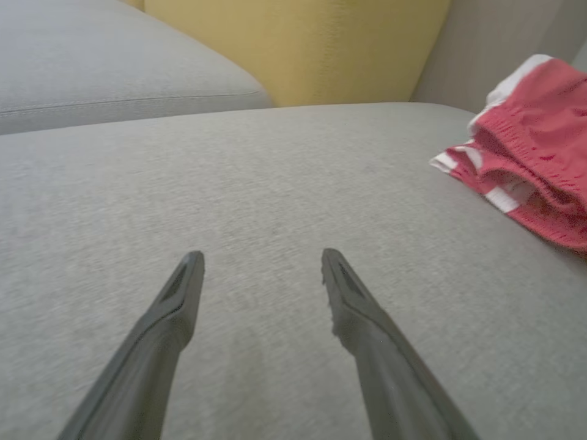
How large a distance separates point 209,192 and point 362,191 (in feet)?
0.346

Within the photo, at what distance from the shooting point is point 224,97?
1.629ft

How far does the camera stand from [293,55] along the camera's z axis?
55.5 centimetres

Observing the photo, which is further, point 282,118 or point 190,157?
point 282,118

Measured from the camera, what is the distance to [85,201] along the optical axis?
0.154m

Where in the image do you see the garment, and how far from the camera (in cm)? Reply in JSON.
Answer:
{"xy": [554, 178], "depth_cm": 20.9}

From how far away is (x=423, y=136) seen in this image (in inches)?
13.48

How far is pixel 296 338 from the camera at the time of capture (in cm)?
12.0

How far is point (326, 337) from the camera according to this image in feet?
0.404

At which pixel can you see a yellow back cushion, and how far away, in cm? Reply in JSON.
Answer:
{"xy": [298, 49], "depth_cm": 54.5}

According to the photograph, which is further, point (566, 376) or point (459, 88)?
point (459, 88)

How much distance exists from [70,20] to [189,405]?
0.831 meters

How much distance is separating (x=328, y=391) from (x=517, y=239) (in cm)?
18.4

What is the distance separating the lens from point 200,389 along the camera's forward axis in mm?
97

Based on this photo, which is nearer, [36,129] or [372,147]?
[372,147]

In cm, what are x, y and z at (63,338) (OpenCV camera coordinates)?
(-8.4, 4.3, 9.7)

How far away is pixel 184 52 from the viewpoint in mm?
546

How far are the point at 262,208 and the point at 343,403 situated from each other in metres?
0.109

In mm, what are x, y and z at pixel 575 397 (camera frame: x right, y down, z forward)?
(125, 79, 134)
